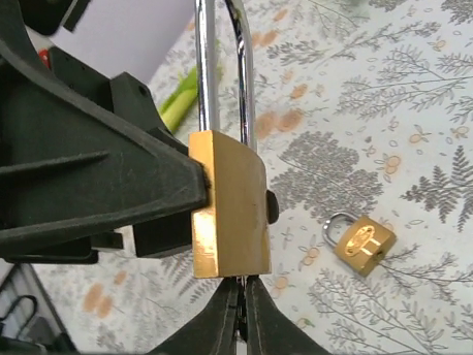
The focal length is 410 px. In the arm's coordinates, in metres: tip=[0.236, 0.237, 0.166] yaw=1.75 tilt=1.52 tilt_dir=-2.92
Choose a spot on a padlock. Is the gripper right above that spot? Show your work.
Padlock: pixel (231, 220)
Going straight down, the gripper lands at: (242, 285)
Error right in the image ~ 0.017 m (measured in the arm's xy plane; from this camera angle, the point appears left of the landing spot)
Error up in the image ~ 0.005 m
Image right, in the arm's axes = (cos(yaw), sin(yaw)) = (cos(1.75), sin(1.75)) = (-0.178, 0.984)
Image up, in the arm's axes = (-sin(yaw), cos(yaw)) = (-0.984, -0.178)
Move = error right * image right + error up * image up = 0.017 * (-0.178, 0.984) + 0.005 * (-0.984, -0.178) = (-0.008, 0.016) m
Goal = tip + move = (0.236, 0.237) + (-0.008, 0.016) = (0.228, 0.253) m
Distance to move = sqrt((-0.008)**2 + 0.016**2) = 0.018 m
Lined up (within 0.02 m)? 0.018 < 0.02, so yes
